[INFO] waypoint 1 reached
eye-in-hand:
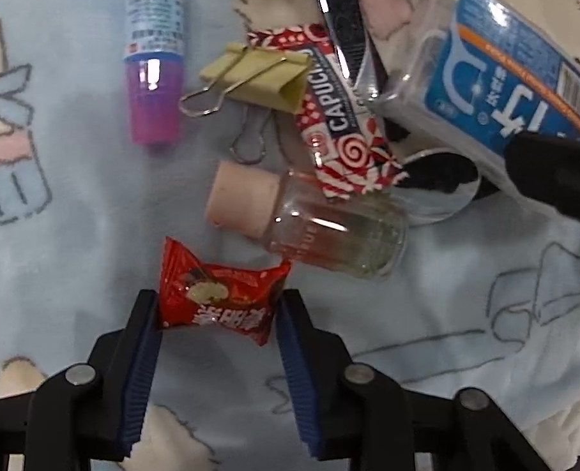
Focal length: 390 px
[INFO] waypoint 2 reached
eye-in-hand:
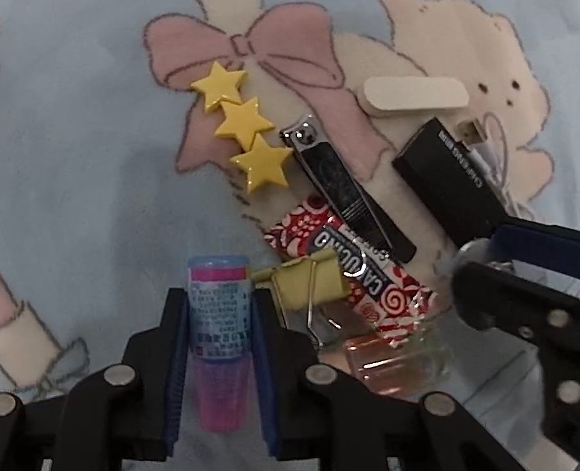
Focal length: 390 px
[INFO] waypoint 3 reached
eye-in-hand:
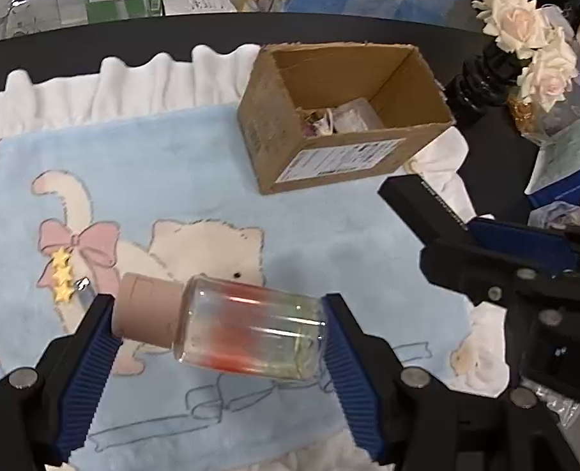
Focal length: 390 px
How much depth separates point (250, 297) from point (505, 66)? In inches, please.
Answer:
13.3
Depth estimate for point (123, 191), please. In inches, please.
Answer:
13.7
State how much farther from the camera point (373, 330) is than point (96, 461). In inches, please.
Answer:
4.9
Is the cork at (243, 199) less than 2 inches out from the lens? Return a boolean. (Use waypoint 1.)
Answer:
False
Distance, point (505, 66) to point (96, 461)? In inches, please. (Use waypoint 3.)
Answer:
25.3
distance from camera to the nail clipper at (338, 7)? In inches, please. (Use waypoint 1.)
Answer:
4.3
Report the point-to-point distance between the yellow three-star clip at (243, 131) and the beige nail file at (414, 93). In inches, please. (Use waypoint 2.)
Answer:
3.0
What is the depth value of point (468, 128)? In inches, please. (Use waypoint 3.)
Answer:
21.7
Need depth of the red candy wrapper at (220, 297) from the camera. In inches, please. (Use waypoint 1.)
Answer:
4.1
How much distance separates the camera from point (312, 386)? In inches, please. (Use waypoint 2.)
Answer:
3.0
